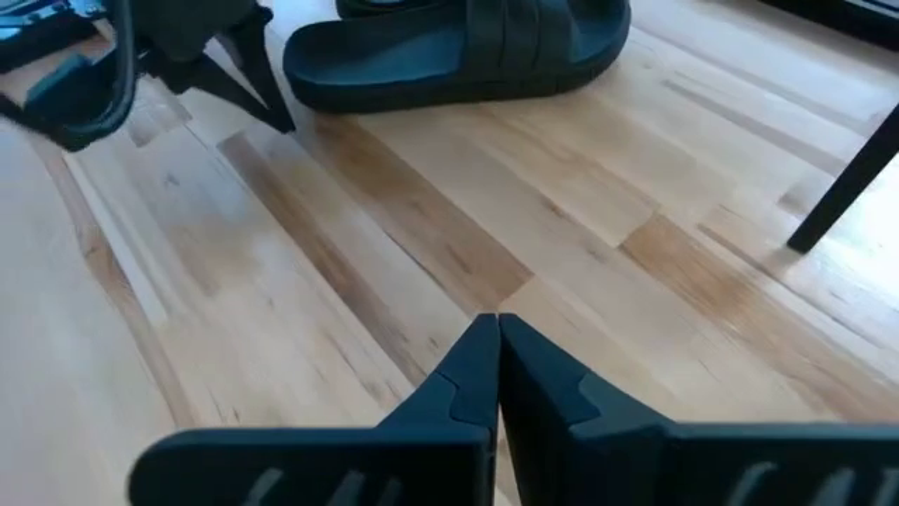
- How far is the fingertip position from the black slide seen at [469, 49], in centimeters?
= 24.0
